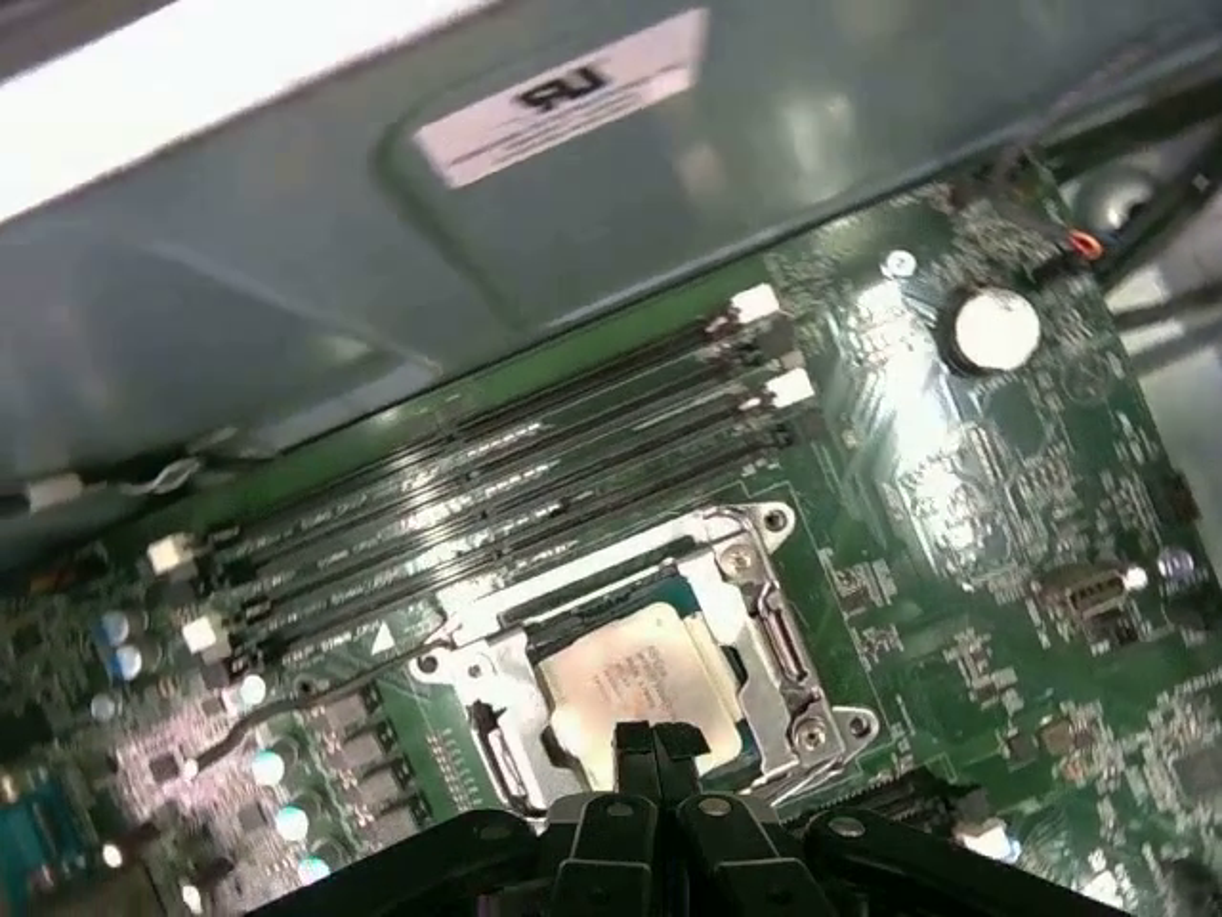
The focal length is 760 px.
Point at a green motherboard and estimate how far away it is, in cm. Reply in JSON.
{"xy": [226, 717], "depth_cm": 19.3}
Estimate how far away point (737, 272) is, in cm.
18.6
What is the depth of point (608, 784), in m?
0.184
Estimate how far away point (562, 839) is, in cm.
10.6
